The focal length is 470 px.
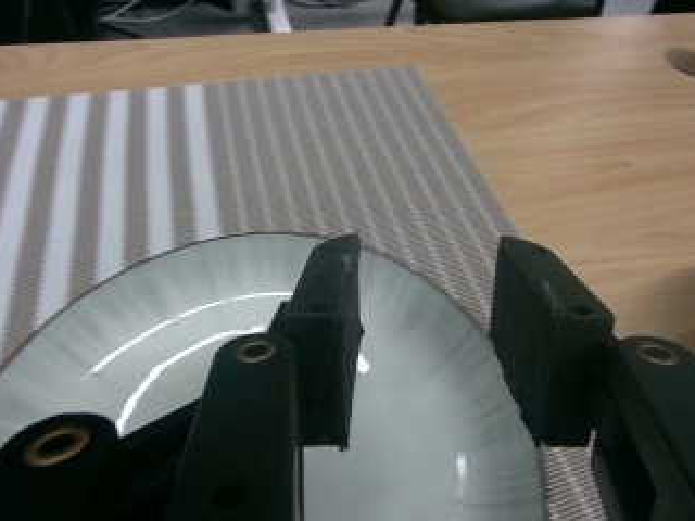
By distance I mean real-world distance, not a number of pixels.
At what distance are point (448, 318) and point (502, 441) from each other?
4.8cm

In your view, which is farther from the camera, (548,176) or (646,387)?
(548,176)

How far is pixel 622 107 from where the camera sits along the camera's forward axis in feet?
1.077

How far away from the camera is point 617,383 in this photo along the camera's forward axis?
2.62 inches

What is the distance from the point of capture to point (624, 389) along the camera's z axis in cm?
6.4

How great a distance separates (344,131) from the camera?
0.297 m

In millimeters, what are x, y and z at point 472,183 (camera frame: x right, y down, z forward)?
(73, -45, 272)

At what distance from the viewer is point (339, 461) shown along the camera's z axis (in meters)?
0.168

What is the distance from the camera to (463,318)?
177 mm

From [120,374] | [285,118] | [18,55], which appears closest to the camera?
[120,374]

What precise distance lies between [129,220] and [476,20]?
2.716ft

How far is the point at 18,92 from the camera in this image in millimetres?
310

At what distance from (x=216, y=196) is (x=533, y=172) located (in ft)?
0.608

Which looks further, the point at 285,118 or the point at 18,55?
the point at 18,55

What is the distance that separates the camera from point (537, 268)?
8.8 centimetres

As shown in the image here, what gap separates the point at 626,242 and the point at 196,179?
239mm

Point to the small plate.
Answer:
(194,335)

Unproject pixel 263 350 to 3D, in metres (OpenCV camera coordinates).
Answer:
(-0.013, 0.014, 0.073)
